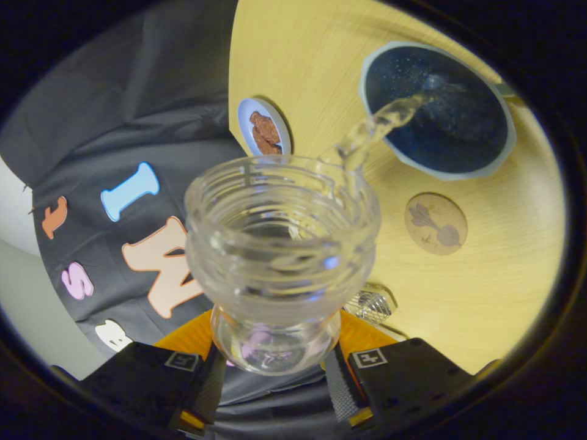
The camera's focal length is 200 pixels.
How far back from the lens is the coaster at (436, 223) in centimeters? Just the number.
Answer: 18.6
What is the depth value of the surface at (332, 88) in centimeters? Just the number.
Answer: 19.4
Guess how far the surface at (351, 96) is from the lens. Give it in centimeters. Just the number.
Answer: 18.3
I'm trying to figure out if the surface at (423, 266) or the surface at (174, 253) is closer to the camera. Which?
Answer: surface at (423, 266)
